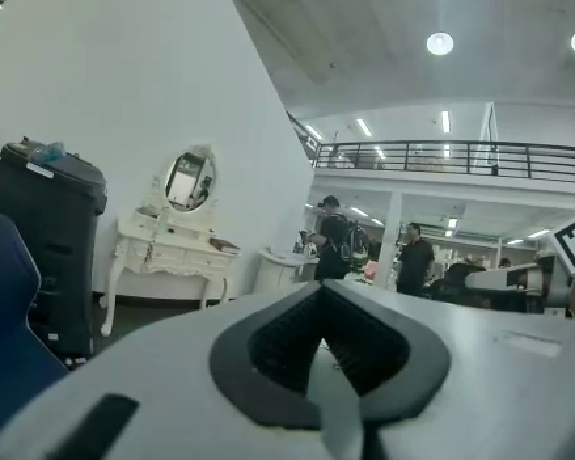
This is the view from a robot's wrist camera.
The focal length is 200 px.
Estimate how far from the lens the spot at (461, 167) is. (in metres) Digits only. 2.99
Estimate how far from the lens the spot at (490, 197) is. (in metres) Digits only. 2.51
Estimate how far from the lens the spot at (304, 197) is. (in metres) Digits only. 3.01
Estimate how far from the lens the spot at (421, 110) is. (in metres) Digits only. 4.08
Estimate how far from the lens the spot at (372, 168) is. (in metres) Digits only. 4.18
Estimate how far from the lens the spot at (325, 117) is. (in metres) Digits only. 5.63
From this vantage point, how far off is the spot at (153, 291)? (in metres) Digits only. 1.76
What's the as-the-crow-flies distance from the spot at (372, 168) to the spot at (461, 167)? (in metres) Digits only. 1.97
